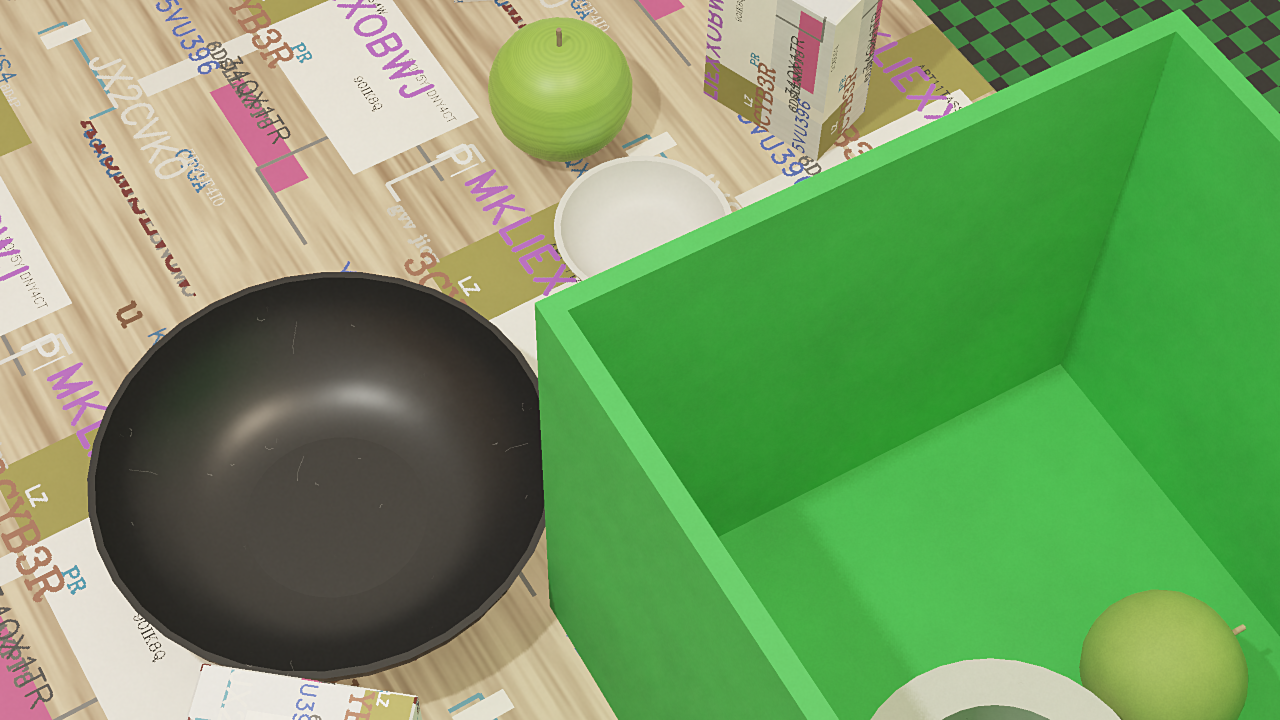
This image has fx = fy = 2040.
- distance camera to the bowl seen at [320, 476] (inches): 34.0
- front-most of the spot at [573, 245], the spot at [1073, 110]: spot at [1073, 110]
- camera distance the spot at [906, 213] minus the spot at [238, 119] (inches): -10.0
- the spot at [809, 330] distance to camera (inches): 29.5
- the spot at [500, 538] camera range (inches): 32.8
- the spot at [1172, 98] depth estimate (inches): 29.0
